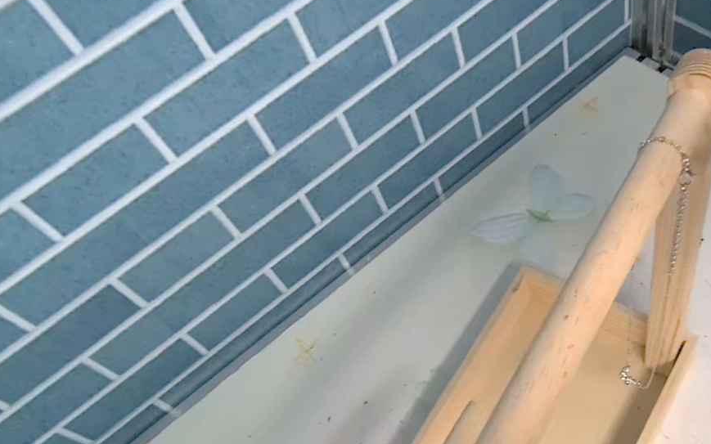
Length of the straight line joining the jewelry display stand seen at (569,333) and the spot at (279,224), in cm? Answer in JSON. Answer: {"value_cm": 38.2}
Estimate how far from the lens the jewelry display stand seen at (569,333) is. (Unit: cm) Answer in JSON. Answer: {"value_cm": 17.0}
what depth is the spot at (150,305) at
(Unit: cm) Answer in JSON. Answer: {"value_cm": 49.8}
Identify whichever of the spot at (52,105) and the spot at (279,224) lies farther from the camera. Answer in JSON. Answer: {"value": "spot at (279,224)"}
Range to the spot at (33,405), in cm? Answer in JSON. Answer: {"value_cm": 47.9}
